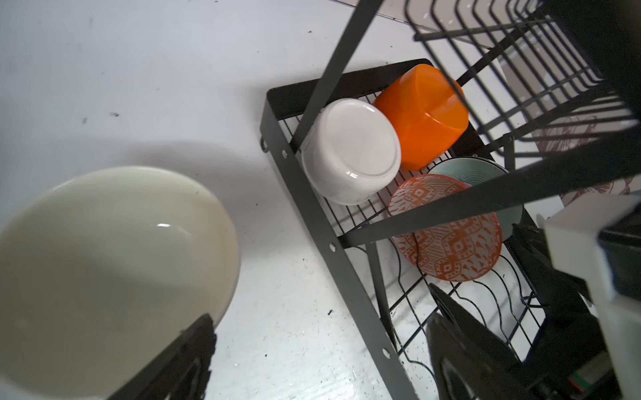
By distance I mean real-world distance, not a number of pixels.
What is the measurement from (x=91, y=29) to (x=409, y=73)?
0.359 meters

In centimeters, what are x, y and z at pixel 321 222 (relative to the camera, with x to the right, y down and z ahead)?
(0.2, 2.5, 22.1)

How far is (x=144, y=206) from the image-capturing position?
0.521ft

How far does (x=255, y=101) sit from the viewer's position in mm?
292

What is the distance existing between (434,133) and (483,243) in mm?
124

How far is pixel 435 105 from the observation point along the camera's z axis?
0.258m

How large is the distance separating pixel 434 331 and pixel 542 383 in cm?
9.3

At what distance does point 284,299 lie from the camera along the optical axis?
23.3 centimetres

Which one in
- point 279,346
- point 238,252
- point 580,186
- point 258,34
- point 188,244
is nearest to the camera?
point 580,186

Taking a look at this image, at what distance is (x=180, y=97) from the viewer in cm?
25.9

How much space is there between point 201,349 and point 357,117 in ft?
0.732

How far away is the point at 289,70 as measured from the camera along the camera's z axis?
1.077ft

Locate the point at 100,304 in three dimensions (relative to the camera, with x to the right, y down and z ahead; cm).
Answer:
(-14.0, 6.5, 14.4)

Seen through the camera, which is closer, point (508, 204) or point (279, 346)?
point (508, 204)

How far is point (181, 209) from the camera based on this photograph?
17.3 centimetres

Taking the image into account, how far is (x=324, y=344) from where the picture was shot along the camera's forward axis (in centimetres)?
23.4

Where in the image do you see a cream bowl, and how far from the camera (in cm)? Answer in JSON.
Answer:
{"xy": [104, 259], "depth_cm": 15.1}

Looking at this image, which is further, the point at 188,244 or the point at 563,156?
the point at 188,244
